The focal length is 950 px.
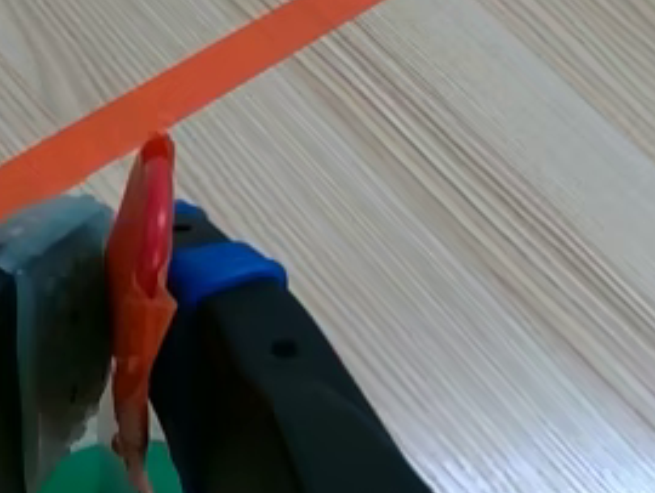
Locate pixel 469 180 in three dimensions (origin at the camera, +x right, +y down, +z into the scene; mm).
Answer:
(49, -24, 346)

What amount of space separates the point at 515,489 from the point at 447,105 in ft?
0.459

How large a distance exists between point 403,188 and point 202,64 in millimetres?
85

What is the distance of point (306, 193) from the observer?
12.88 inches

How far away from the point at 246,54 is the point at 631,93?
0.500 ft

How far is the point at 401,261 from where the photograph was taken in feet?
1.063

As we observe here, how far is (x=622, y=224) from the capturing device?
35.4 centimetres

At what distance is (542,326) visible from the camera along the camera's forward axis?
1.069ft

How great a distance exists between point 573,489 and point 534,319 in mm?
56

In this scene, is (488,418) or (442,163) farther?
(442,163)

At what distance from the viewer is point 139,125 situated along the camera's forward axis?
0.323 metres

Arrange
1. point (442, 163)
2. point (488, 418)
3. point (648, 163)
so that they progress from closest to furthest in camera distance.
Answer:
1. point (488, 418)
2. point (442, 163)
3. point (648, 163)

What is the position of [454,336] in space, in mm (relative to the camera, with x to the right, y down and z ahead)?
(40, 29, 316)

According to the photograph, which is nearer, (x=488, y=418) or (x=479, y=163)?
(x=488, y=418)

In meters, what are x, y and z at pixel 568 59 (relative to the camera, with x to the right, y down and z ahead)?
(0.094, -0.074, 0.383)

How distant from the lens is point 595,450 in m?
0.310

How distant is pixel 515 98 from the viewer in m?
0.368

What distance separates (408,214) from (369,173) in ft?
0.065

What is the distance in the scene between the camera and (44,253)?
107mm

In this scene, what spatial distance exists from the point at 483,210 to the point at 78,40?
156 mm

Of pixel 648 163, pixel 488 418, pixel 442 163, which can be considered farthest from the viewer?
pixel 648 163

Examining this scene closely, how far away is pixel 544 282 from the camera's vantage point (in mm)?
334
